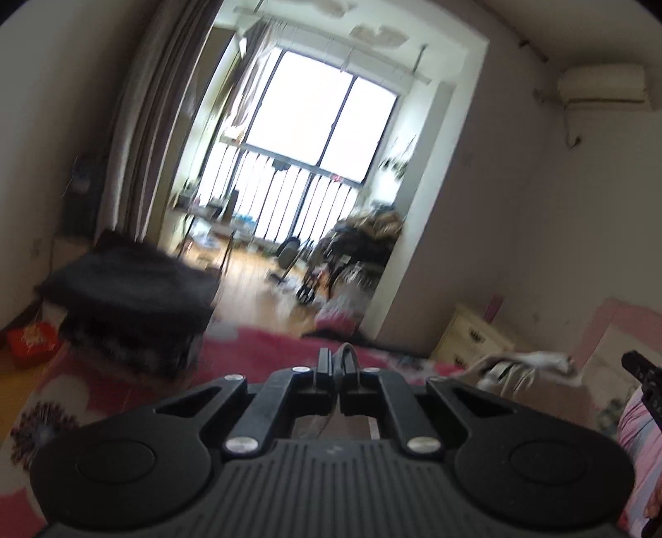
Prompt: Looking at this photo, what's the depth of the spot at pixel (442, 74) (metres)?
Response: 2.16 meters.

Prompt: The cream nightstand near (472, 339) from the spot at pixel (539, 113), distance (metres)?
Response: 1.63 meters.

Prompt: what depth is the spot at pixel (539, 113) at
Measure in metres.
Response: 1.53 meters.

Prompt: how far is the spot at pixel (414, 270) from the spot at pixel (442, 74) in real life
Measure in metres.
Response: 1.88 meters.

